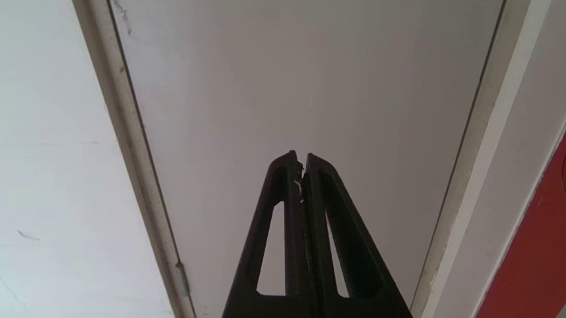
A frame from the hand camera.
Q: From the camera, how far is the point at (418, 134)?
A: Looks like 67.2 cm.
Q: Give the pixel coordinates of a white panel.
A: (301, 62)
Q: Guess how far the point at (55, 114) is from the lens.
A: Somewhere near 59.6 cm.
